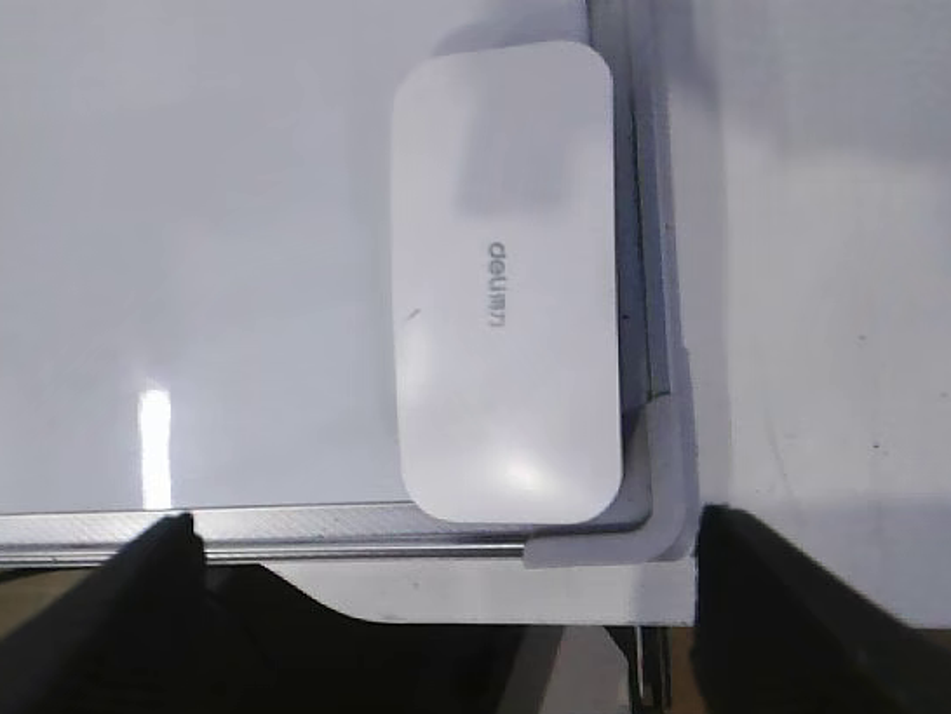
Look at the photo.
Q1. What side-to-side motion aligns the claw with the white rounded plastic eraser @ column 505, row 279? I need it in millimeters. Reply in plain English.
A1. 18 mm to the right to line up with the white rounded plastic eraser @ column 505, row 279.

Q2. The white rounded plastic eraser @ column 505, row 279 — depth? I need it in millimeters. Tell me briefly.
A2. 226 mm or so.

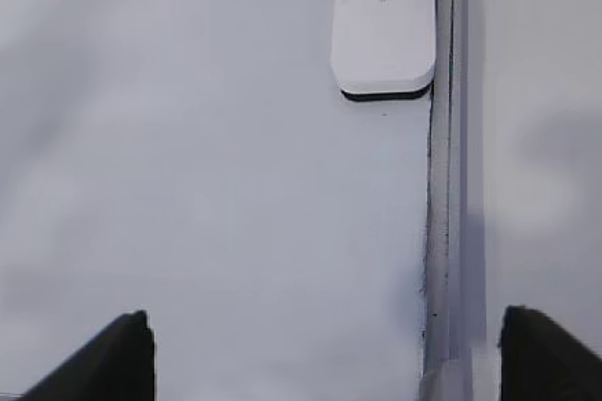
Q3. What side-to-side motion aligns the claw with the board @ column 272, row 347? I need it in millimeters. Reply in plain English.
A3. 23 mm to the left to line up with the board @ column 272, row 347.

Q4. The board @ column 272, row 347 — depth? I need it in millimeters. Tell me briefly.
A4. 336 mm or so.

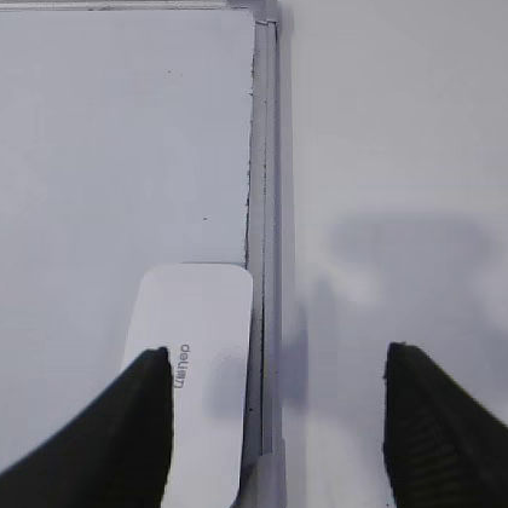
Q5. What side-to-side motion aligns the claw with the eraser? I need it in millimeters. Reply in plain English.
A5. 36 mm to the left to line up with the eraser.

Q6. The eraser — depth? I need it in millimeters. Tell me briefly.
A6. 282 mm or so.

